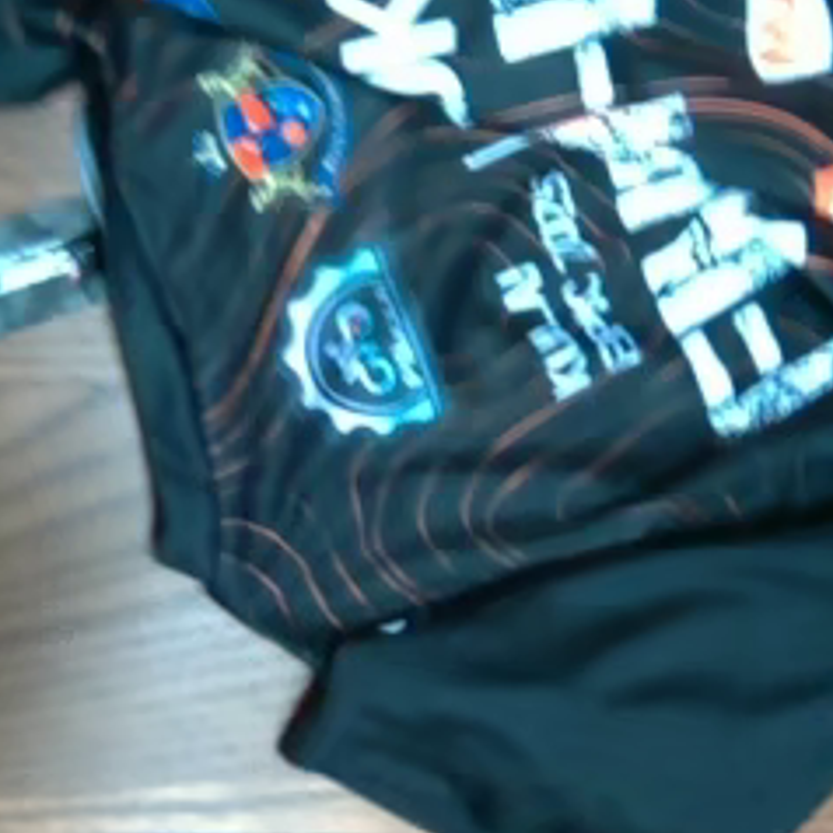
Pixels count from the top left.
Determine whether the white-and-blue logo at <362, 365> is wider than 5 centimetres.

No.

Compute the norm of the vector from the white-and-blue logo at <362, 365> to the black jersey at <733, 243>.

12.2 centimetres.

